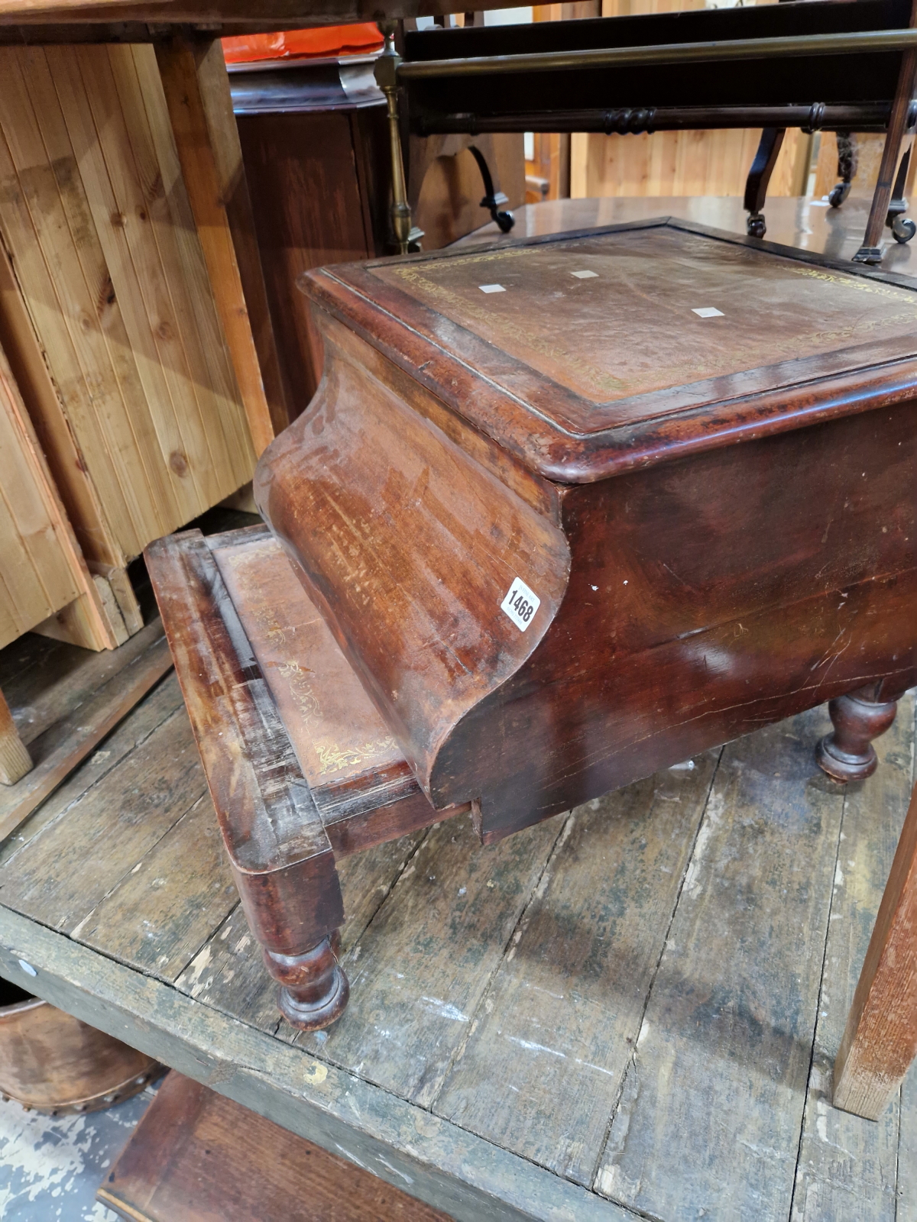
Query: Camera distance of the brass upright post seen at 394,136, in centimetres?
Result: 151.6 cm
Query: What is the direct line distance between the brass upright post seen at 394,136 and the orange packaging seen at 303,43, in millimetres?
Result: 441 mm
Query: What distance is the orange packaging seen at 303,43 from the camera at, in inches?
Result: 71.9 in
